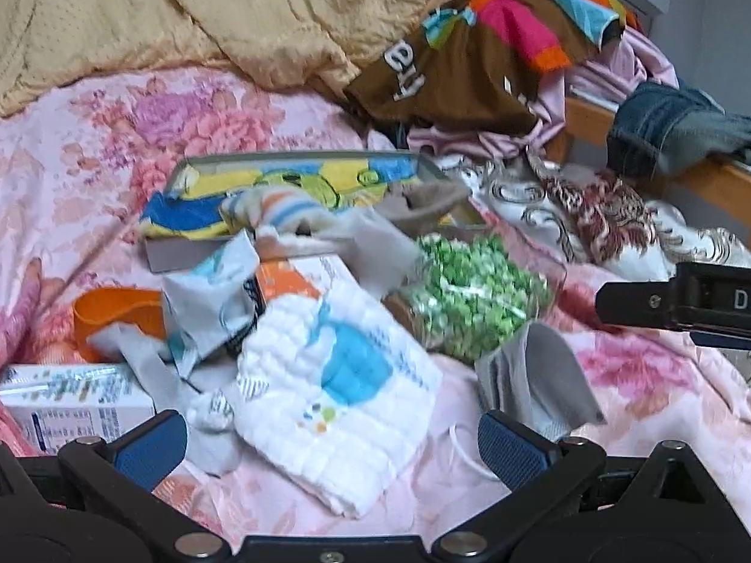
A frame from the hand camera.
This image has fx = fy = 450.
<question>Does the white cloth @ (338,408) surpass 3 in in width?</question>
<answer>yes</answer>
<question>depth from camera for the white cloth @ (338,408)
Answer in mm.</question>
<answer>around 266 mm</answer>
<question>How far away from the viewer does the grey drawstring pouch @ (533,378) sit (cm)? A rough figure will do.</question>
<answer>around 25 cm</answer>
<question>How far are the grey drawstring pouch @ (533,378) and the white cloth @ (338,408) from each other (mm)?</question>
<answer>around 119 mm</answer>
